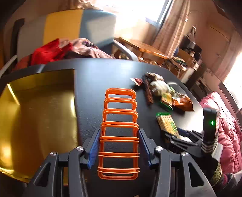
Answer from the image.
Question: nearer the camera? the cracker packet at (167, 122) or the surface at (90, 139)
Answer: The surface at (90, 139).

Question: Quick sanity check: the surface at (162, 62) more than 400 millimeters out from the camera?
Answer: Yes.

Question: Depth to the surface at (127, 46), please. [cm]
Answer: 114.8 centimeters.

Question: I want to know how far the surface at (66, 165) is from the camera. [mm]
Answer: 63 millimeters.

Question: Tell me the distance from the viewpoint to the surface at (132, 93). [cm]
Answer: 14.3 centimeters.

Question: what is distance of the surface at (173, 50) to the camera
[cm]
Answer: 120.2 centimeters.

